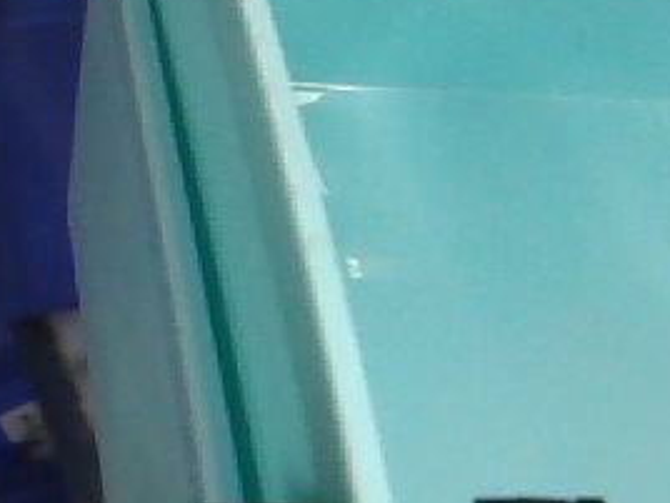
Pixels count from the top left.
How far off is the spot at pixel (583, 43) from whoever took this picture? I'd say 296 mm.
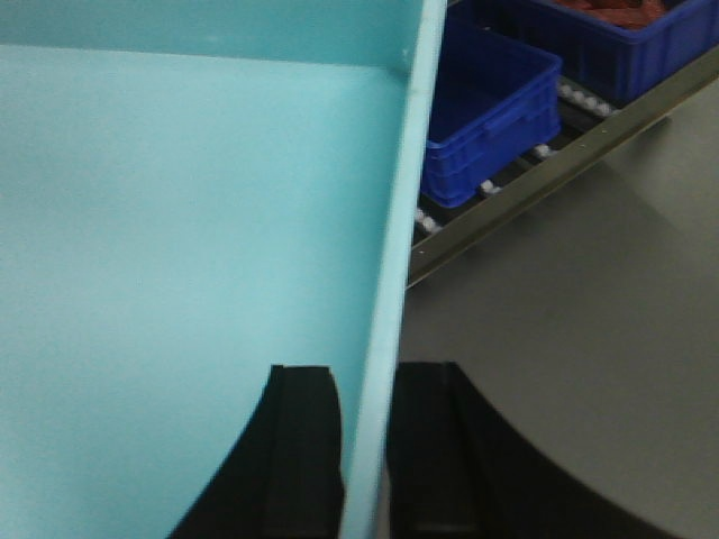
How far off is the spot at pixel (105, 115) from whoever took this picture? I'd say 228 mm.
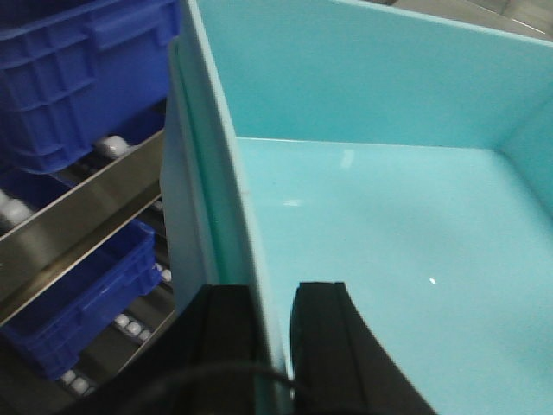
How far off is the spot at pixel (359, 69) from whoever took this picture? I'd say 244 mm.
